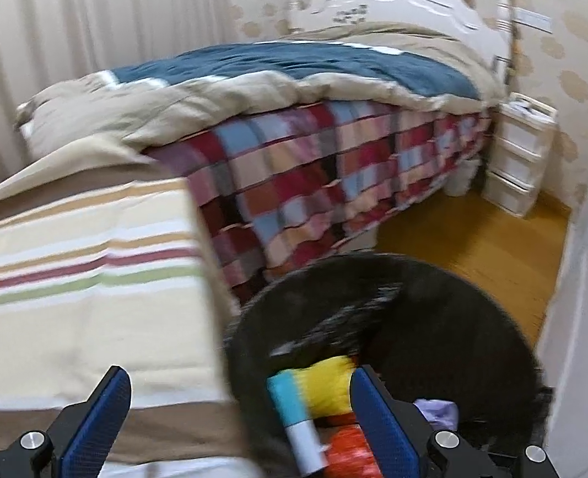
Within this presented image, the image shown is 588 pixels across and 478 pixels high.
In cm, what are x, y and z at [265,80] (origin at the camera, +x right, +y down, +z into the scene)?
(-4.0, -27.5, 54.3)

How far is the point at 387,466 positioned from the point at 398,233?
4.367ft

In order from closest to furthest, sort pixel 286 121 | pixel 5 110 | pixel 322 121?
1. pixel 286 121
2. pixel 322 121
3. pixel 5 110

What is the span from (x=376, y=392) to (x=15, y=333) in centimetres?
21.7

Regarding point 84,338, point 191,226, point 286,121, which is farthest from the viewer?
point 286,121

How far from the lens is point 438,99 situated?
911mm

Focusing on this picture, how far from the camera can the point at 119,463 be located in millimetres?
106

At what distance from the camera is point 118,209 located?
0.279 meters

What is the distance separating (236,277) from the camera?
611 mm

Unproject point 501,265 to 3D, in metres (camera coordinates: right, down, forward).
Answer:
(0.851, 0.076, 1.198)

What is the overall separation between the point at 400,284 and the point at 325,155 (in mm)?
414

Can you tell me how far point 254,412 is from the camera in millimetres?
237

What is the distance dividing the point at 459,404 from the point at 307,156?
499 mm

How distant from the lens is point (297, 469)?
226mm

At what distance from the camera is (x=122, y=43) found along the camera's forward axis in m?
1.652

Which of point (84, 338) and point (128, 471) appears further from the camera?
point (84, 338)

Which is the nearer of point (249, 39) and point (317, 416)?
point (317, 416)

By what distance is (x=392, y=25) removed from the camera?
5.324ft

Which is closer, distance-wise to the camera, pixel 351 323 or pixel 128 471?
pixel 128 471

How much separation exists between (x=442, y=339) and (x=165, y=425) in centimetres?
27.9

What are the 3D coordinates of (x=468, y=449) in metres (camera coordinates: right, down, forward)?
(0.047, 0.050, 0.066)

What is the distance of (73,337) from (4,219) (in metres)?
0.251

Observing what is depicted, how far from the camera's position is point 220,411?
134 mm
